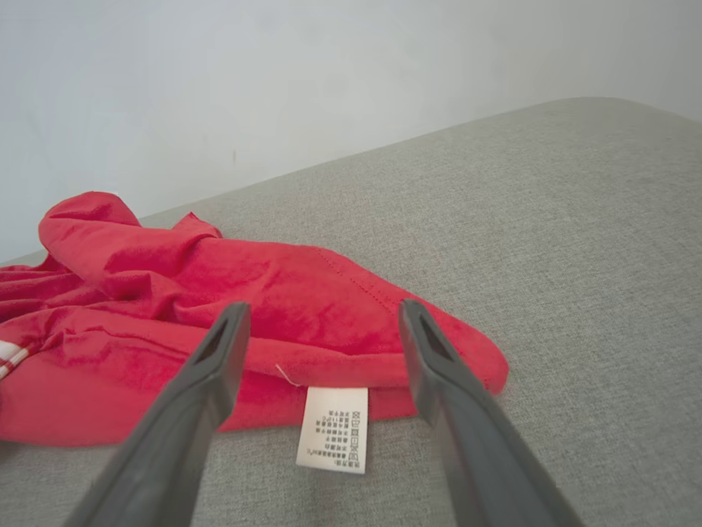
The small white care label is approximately 2.7 cm in width.
